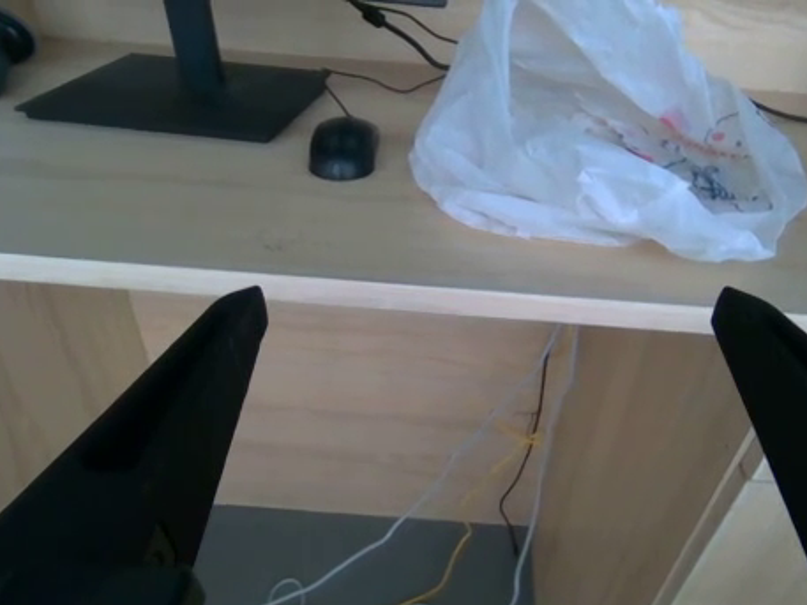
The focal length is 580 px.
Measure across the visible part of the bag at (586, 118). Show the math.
Actual size ≈ 29.0 cm
Endpoints: (437, 99), (789, 144)
Size in the image = √((789 - 437)² + (144 - 99)²) = 355 px
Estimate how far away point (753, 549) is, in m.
0.489
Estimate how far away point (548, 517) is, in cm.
108.1
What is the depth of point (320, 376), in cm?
104.1
